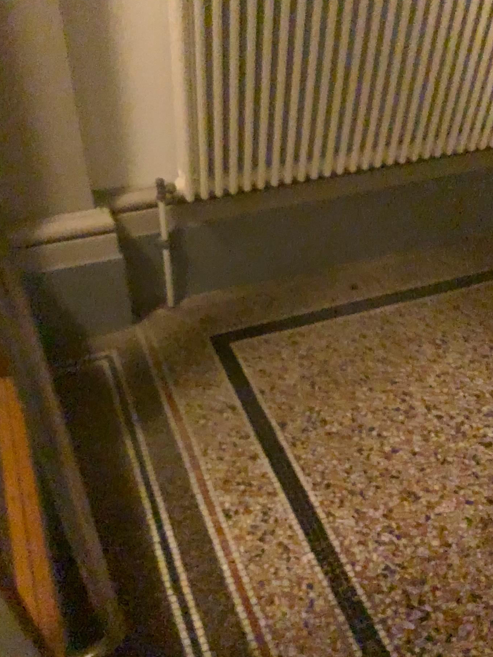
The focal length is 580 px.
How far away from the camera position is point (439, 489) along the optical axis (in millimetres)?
1527

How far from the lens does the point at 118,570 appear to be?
52.5 inches

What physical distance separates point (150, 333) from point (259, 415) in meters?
0.49

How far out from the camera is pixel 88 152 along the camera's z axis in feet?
5.43

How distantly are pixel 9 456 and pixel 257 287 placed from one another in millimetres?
1239

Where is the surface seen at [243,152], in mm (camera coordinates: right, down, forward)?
(-9, -524, 1727)

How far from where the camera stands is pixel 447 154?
2.04m

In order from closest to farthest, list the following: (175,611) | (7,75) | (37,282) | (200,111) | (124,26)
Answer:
(175,611), (7,75), (124,26), (200,111), (37,282)

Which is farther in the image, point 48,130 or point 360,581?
point 48,130

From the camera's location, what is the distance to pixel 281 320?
78.8 inches

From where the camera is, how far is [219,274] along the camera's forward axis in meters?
2.06

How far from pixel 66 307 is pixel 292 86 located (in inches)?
36.8

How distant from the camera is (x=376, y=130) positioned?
72.4 inches

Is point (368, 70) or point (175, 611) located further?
point (368, 70)

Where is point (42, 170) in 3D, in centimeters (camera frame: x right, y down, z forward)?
(-55, -42, 156)

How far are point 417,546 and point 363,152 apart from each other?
3.89 feet

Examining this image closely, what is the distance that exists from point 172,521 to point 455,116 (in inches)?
60.5

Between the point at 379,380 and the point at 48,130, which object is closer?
the point at 48,130

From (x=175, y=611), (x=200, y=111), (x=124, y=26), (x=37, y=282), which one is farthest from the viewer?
(x=37, y=282)

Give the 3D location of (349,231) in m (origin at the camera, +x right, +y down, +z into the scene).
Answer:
(0.38, -0.36, 2.17)

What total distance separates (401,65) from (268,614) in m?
1.52

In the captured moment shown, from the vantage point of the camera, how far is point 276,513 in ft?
4.78

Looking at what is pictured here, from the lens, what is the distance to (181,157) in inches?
69.5
